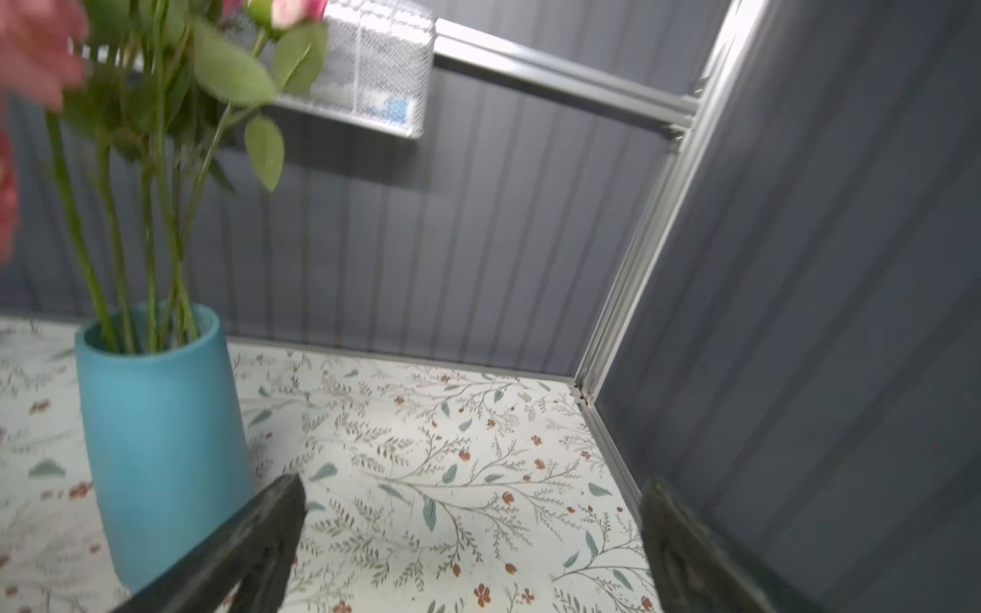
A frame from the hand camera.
Gripper vs the green stem at (148, 171) in the camera picture: move up or move down to point straight at it? up
Figure out whether the teal opaque vase lies left or right of the hand. left
For alignment with the green stem at (148, 171), is a rightward move of the end effector required? (yes/no) No.
Distance the end effector must still advance to draw level with the teal opaque vase (millimetres)? 96
Going 74 mm along the direction the fingers point: short of the green stem at (148, 171) still? (yes/no) Yes.
